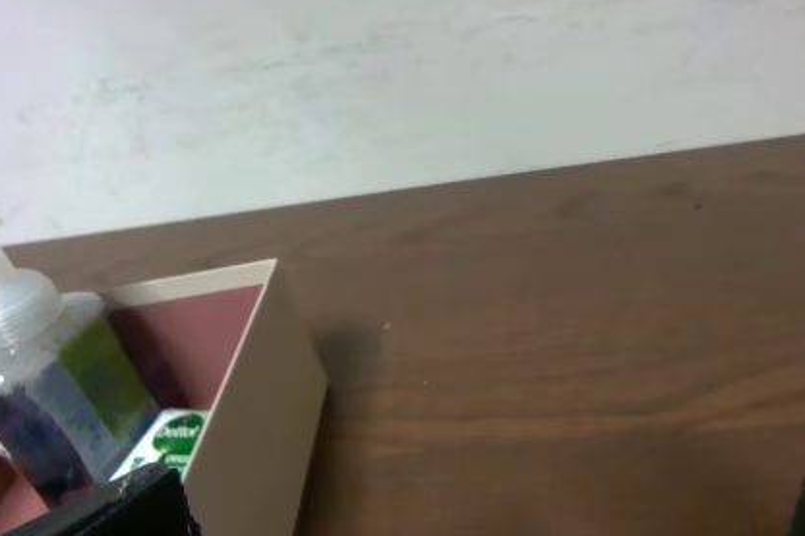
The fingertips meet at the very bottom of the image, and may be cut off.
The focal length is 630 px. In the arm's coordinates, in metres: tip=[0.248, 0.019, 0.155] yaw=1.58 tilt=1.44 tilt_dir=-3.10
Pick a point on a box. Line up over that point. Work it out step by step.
Box: pixel (211, 333)
Where the gripper would land: below the image
Offset right in the image: about -0.189 m
Offset up in the image: about 0.239 m
Image right, in the arm's axes = (cos(yaw), sin(yaw)) = (cos(1.58), sin(1.58)) = (-0.009, 1.000)
Image up, in the arm's axes = (-sin(yaw), cos(yaw)) = (-1.000, -0.009)
Move = offset right * image right + offset up * image up = -0.189 * (-0.009, 1.000) + 0.239 * (-1.000, -0.009) = (-0.237, -0.191) m
New position = tip + move = (0.248, 0.019) + (-0.237, -0.191) = (0.011, -0.172) m
Length of the move = sqrt((-0.237)^2 + (-0.191)^2) = 0.304 m
Lined up before moving (within 0.02 m)? 0.304 >= 0.02, so no
